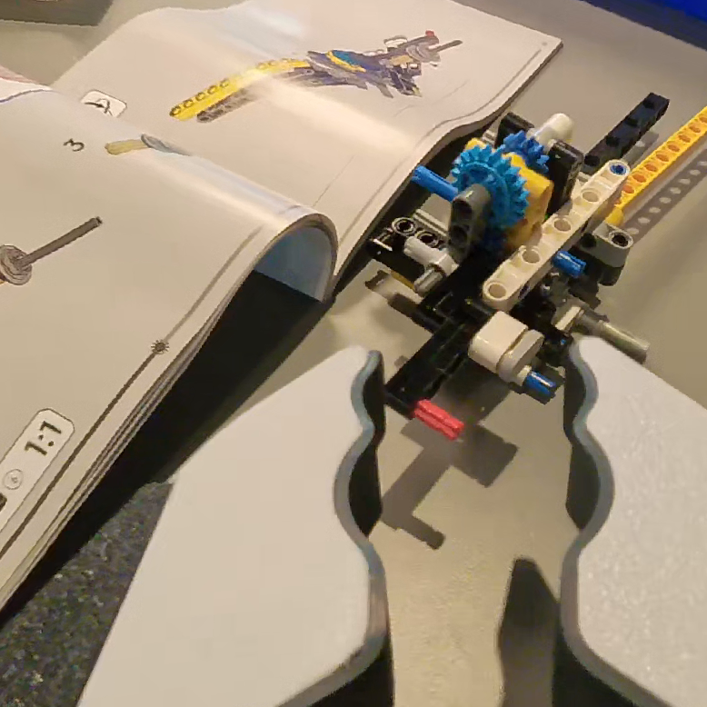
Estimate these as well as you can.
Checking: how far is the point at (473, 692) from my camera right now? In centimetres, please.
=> 15.6 cm
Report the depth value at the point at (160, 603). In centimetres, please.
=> 8.0 cm
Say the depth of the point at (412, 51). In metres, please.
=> 0.323 m
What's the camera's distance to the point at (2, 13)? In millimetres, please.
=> 340 mm
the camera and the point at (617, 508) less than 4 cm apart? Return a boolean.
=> false
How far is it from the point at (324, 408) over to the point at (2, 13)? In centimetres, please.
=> 30.3 cm
